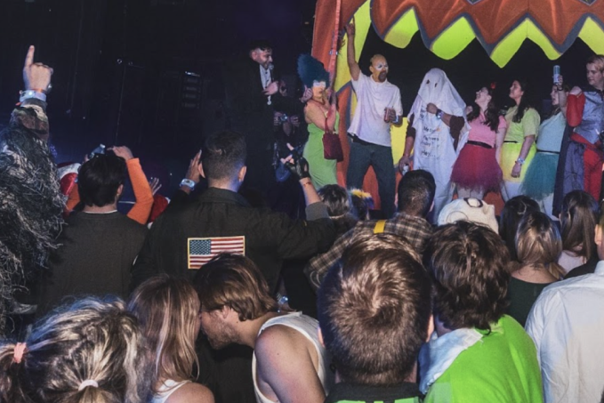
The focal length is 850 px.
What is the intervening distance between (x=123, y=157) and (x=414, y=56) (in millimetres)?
5289

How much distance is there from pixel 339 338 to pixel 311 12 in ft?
25.9

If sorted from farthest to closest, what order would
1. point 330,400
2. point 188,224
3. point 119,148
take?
point 119,148 → point 188,224 → point 330,400

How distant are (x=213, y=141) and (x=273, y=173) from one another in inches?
177

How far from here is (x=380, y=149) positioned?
28.3 feet

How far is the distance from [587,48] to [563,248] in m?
5.84

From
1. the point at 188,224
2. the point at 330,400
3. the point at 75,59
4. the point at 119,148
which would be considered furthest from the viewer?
the point at 75,59

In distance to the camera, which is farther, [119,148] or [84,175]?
[119,148]

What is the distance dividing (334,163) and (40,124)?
553 cm

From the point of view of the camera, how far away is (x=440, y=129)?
29.3ft

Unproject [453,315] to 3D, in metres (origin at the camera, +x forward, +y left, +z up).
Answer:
(2.19, -0.39, -0.30)

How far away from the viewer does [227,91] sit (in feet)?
26.5

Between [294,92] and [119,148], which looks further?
[294,92]

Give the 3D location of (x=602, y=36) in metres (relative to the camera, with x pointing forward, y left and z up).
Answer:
(8.75, -3.20, 1.76)

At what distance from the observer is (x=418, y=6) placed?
9.29 metres

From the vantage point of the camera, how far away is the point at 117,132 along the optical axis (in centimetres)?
862

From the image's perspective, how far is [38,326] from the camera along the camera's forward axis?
179cm

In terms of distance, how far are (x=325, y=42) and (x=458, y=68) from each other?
4.92 feet

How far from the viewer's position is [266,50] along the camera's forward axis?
25.8ft

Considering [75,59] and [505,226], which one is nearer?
[505,226]

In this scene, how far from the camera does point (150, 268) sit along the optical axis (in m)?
3.68

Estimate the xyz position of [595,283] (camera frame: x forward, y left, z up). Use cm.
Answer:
(250, -89, -25)

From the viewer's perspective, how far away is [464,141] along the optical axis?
29.2 ft
